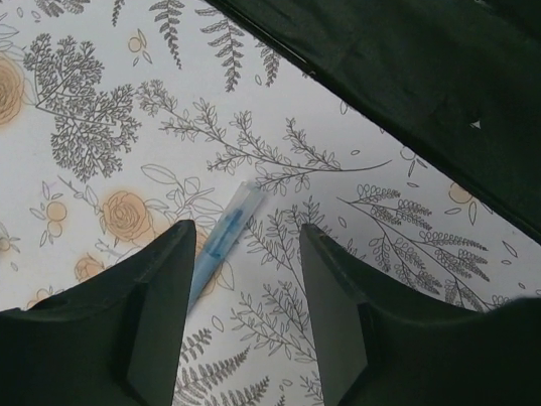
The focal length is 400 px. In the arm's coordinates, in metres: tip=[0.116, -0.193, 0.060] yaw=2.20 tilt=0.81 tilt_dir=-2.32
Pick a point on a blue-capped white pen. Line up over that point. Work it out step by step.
Blue-capped white pen: pixel (249, 195)
Going straight down, the gripper lands at: (267, 209)
Error right in the picture ≈ -0.008 m
Error up in the picture ≈ 0.007 m
Picture right, in the arm's axes = (cos(yaw), sin(yaw)) = (cos(2.20), sin(2.20)) = (-0.589, 0.808)
Picture up, in the arm's axes = (-sin(yaw), cos(yaw)) = (-0.808, -0.589)
Move = error right × picture right + error up × picture up = -0.008 × (-0.589, 0.808) + 0.007 × (-0.808, -0.589) = (-0.001, -0.011) m
Target = tip + move = (0.116, -0.193) + (-0.001, -0.011) = (0.115, -0.204) m
Distance to move = √((-0.001)² + (-0.011)²) = 0.011 m
Lined up before the move (within 0.02 m)? 0.011 < 0.02, so yes
